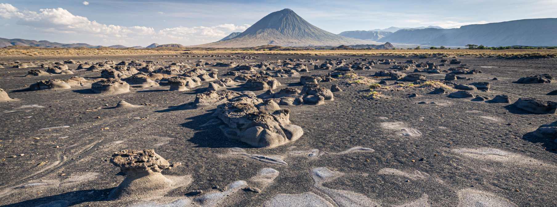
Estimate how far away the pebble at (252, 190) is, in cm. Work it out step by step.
Opposite edges: (244, 188), (261, 191)
Actual size ≈ 29.4 cm
Size in the image = √((261 − 244)² + (191 − 188)²) = 17 px
Focal length ≈ 270 px
Depth = focal length × actual size / size in the image = 270 × 29.4 / 17 = 466.9 cm
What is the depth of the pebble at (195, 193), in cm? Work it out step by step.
Opposite edges: (185, 194), (203, 192)
Actual size ≈ 31.1 cm
Size in the image = √((203 − 185)² + (194 − 192)²) = 18 px
Depth = focal length × actual size / size in the image = 270 × 31.1 / 18 = 466.5 cm
